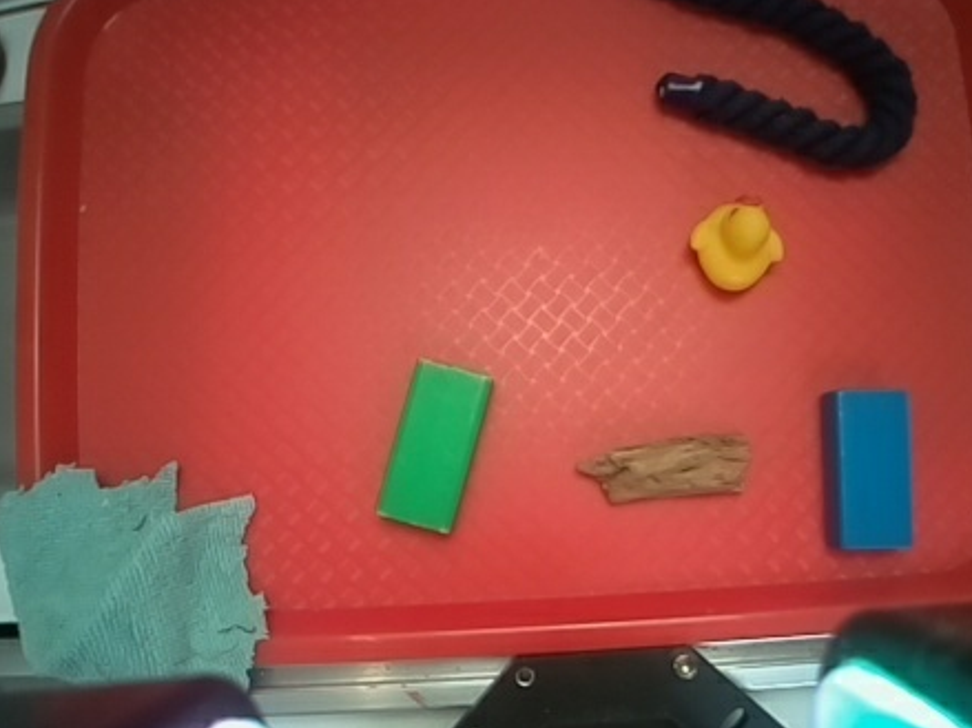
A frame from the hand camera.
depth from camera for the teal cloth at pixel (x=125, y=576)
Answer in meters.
0.265 m.
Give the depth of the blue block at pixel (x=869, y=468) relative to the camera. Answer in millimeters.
270 mm.
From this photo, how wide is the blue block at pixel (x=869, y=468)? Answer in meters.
0.032 m.
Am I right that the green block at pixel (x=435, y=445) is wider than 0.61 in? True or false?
True.
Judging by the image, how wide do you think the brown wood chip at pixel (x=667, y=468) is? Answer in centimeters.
2.1 cm.
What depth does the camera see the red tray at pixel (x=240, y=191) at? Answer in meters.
0.278 m.
